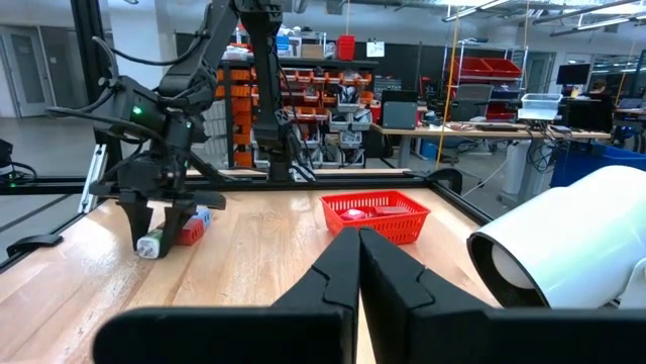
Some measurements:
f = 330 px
What lateral offset do the fingertips have to make up to be aligned with the adapter at pixel 151,245 in inches? No need to be exact. Leave out the unit. Positive means left.
10
Vertical offset of the adapter at pixel 151,245 w.r.t. gripper axis, gripper frame. Answer in inches. No need to be exact. Leave out the unit. Count down as positive.
7
